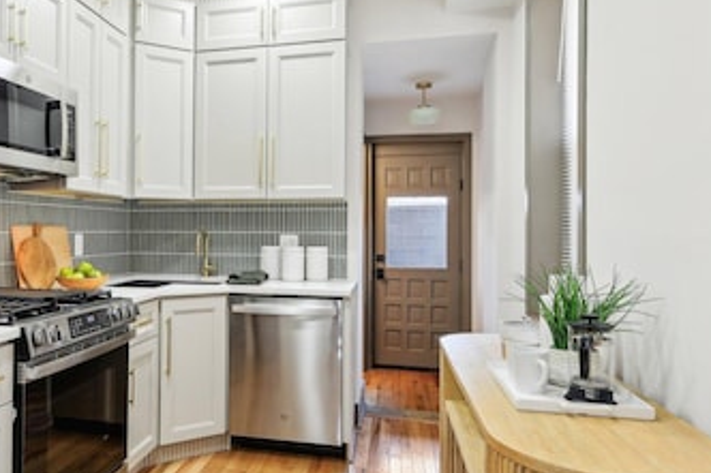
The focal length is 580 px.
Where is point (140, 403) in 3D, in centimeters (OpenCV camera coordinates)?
(-104, 80, 264)

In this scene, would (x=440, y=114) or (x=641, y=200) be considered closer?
(x=641, y=200)

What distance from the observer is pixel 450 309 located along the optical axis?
557 cm

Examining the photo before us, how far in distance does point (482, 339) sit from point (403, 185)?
3241mm

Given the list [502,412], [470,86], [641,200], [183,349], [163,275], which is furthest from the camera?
[470,86]

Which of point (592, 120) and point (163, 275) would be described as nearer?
point (592, 120)

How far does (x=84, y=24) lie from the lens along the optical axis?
8.61 ft

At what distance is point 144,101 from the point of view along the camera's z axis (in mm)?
3171

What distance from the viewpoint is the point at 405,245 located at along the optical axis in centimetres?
564

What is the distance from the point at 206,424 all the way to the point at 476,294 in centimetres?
303

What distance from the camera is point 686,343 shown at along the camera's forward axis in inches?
60.5

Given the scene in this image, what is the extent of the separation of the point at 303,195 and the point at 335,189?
19cm

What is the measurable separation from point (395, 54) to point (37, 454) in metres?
3.26

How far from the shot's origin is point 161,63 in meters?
3.25

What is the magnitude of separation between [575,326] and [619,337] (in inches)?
19.9

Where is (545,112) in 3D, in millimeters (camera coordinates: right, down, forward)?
(877, -610, 3089)

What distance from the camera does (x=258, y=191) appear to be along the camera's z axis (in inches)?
134

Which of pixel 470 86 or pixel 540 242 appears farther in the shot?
pixel 470 86

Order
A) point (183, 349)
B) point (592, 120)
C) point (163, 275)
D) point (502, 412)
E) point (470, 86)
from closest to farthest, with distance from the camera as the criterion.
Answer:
point (502, 412) → point (592, 120) → point (183, 349) → point (163, 275) → point (470, 86)

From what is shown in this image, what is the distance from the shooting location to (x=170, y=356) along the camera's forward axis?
2.86m

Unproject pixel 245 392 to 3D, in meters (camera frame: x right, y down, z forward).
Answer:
(-0.61, 0.85, 3.10)

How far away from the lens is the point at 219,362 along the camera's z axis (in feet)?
10.1

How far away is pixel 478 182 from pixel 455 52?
5.23 feet
